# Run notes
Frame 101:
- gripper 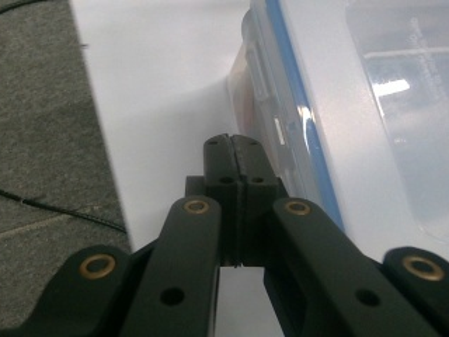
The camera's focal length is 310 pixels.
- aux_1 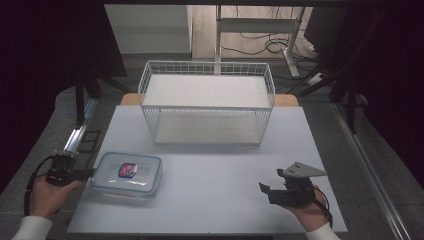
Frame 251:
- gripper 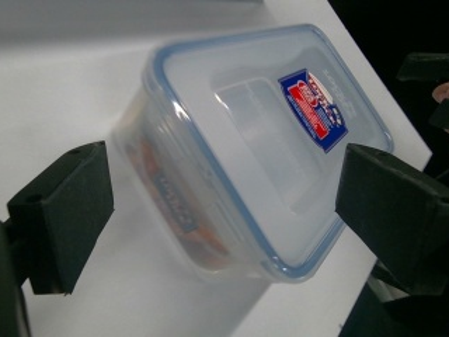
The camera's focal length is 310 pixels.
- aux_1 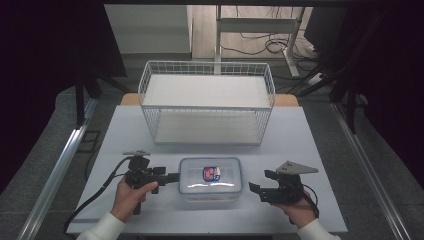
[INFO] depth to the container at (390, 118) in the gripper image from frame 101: 18 centimetres
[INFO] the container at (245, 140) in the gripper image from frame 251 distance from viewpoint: 14 centimetres
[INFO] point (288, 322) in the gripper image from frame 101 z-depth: 7 centimetres
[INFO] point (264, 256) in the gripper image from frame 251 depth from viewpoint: 13 centimetres
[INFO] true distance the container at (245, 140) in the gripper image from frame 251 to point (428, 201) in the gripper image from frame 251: 8 centimetres
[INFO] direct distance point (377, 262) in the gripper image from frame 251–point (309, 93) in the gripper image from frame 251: 20 centimetres
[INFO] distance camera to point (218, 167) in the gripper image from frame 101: 9 centimetres
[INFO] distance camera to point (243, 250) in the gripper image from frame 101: 9 centimetres
